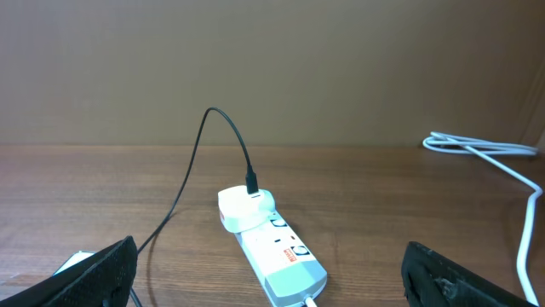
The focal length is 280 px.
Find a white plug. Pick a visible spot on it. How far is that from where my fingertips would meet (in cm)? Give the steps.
Where the fingertips would meet: at (269, 254), depth: about 9.5 cm
White plug: at (247, 209), depth: about 33.9 cm
Ahead = object depth - fingertip depth = 33.9 - 9.5 = 24.4 cm
Right of the fingertips: about -2.7 cm
Down from the fingertips: about 3.4 cm
Straight-line distance = sqrt(ahead^2 + right^2 + down^2) = sqrt(24.4^2 + (-2.7)^2 + 3.4^2) = 24.8 cm
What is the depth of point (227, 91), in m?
0.607
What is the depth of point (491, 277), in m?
0.307
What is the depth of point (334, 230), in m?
0.382
